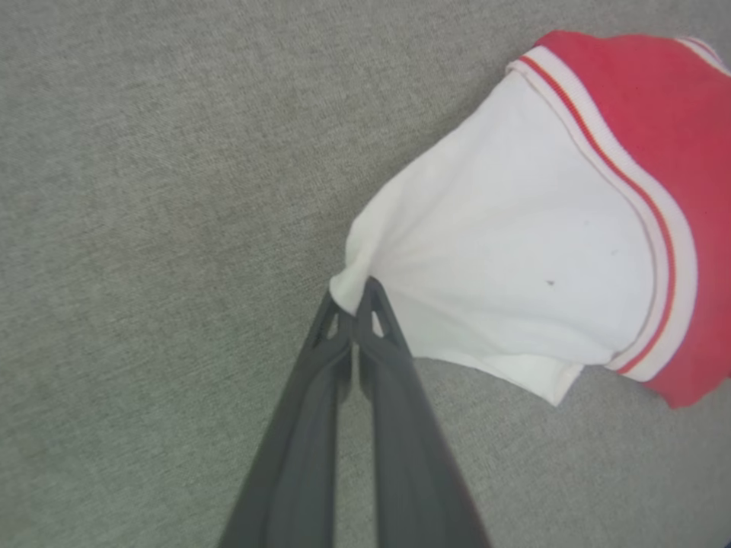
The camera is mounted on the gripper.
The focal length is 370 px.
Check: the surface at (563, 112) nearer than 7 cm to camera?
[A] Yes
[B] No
[B]
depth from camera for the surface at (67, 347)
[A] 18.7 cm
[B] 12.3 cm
[B]
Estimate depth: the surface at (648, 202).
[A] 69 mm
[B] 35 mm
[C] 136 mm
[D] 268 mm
[C]
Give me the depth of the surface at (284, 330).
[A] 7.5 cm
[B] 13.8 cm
[B]
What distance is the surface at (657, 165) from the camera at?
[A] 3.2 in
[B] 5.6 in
[B]
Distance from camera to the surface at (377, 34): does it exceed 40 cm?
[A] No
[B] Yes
[A]
